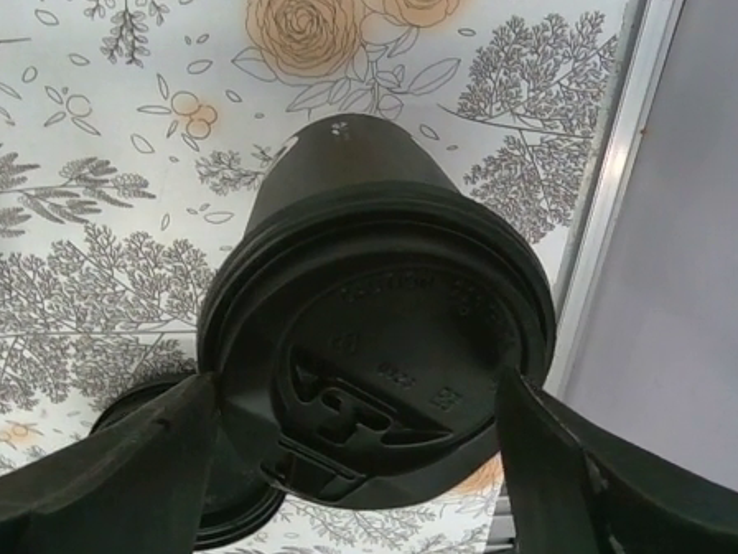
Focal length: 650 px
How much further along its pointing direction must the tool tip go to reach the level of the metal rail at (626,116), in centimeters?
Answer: 13.9 cm
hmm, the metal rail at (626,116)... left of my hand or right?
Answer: right
